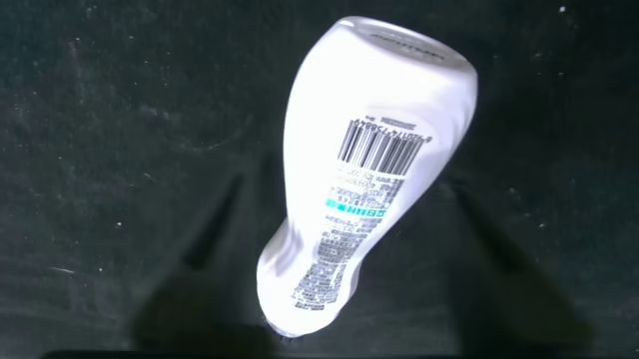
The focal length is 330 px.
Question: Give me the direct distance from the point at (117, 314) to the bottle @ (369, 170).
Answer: About 21.2 cm.

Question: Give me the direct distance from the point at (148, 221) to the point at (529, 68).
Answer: About 15.9 cm.

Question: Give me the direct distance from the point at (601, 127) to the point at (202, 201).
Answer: About 14.9 cm.

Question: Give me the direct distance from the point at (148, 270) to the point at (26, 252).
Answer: About 6.4 cm.

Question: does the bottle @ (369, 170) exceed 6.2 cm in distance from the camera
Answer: yep

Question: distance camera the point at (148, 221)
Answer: The camera is 14.9 cm from the point at (148, 221).

